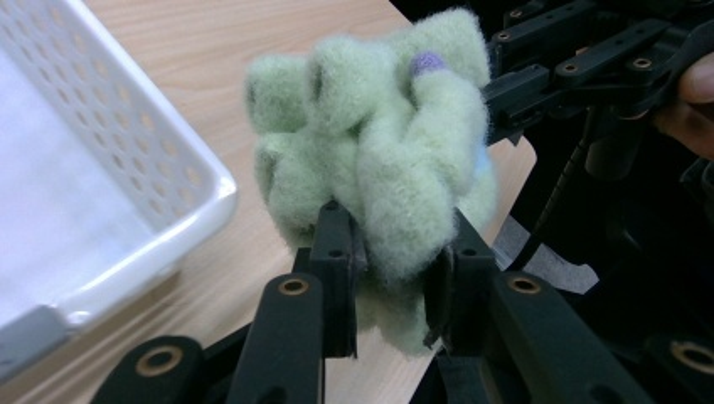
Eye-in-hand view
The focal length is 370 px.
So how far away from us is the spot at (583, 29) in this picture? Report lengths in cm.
Somewhere near 17.3 cm.
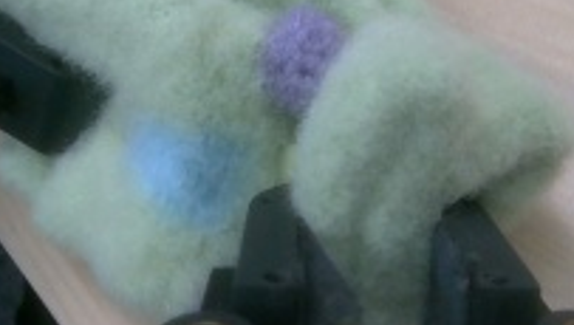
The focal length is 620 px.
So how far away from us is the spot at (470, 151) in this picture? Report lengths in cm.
Somewhere near 8.5 cm.
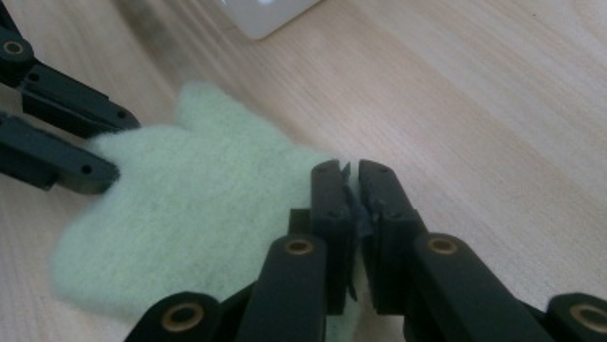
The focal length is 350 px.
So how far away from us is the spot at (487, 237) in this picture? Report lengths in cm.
Somewhere near 10.9 cm.
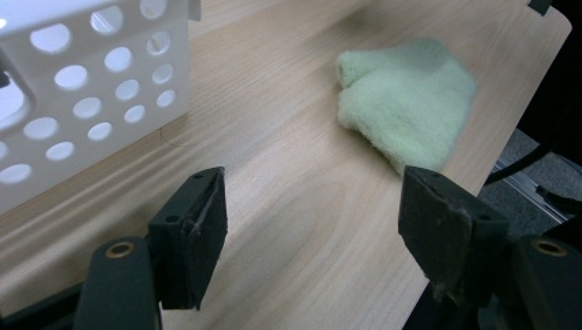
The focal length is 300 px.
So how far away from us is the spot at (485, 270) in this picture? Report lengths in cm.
Somewhere near 6.7 cm.
